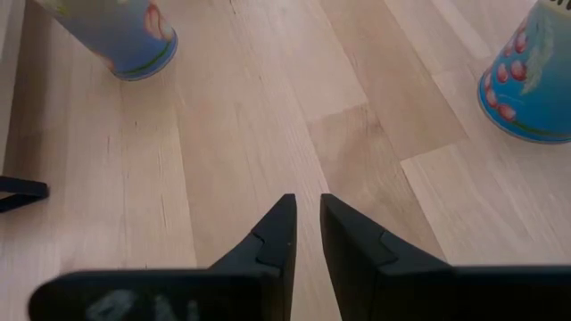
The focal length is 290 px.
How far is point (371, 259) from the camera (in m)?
0.06
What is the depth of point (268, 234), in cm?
7.1
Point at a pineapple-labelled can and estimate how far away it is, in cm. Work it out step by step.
Location: (524, 89)
Edge pixels: (524, 19), (524, 138)
Span in the image = 138 - 19 = 119 px
True span ≈ 6.8 cm
Distance = focal length × true span / span in the image = 290 × 6.8 / 119 = 16.6 cm
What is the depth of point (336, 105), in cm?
20.8
